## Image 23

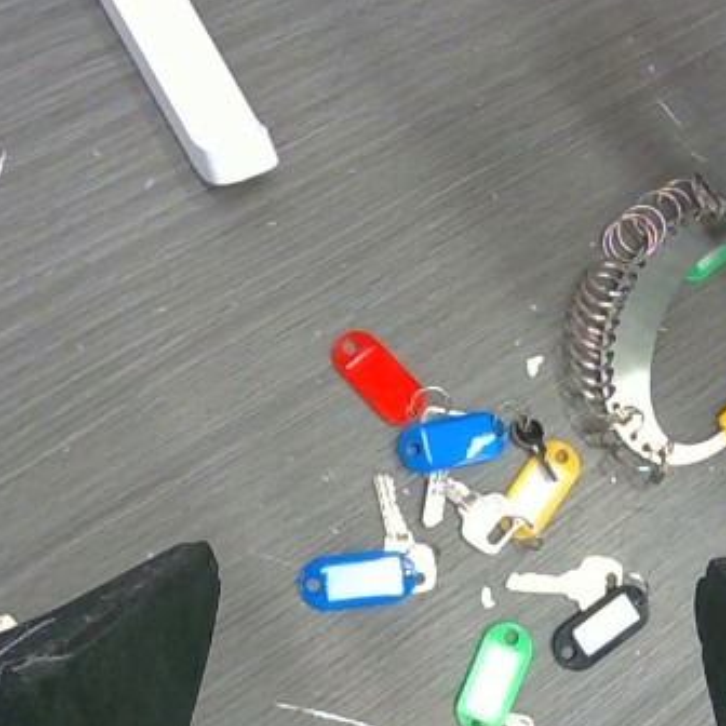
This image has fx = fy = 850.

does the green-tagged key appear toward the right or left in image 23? right
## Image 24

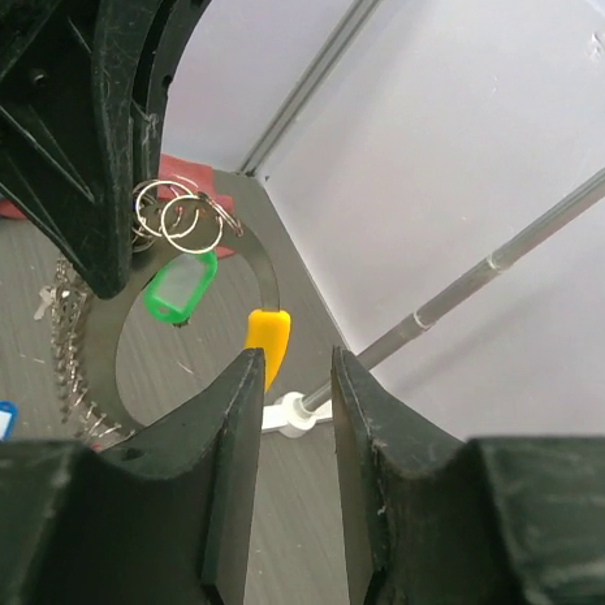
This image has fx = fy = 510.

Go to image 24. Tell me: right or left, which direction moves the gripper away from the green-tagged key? right
